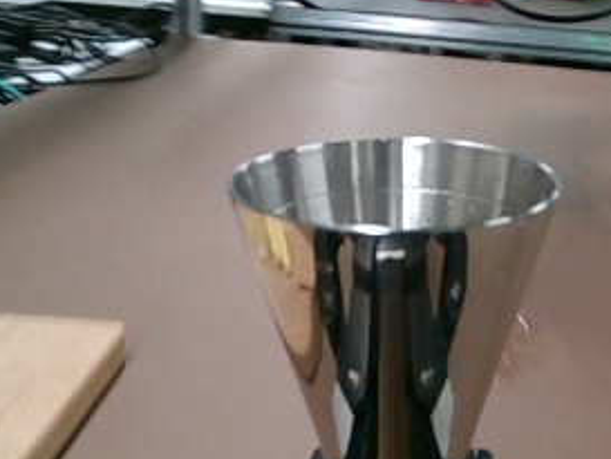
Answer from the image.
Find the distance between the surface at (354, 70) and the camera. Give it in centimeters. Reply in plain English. The surface at (354, 70) appears at a camera distance of 123.5 cm.
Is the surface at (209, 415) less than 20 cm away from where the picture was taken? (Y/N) N
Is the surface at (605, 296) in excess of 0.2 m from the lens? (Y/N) Y
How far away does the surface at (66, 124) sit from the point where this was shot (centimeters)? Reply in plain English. Looking through the camera, the surface at (66, 124) is about 85.5 cm away.
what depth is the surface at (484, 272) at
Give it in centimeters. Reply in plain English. The surface at (484, 272) lies at roughly 10.7 cm from the camera.
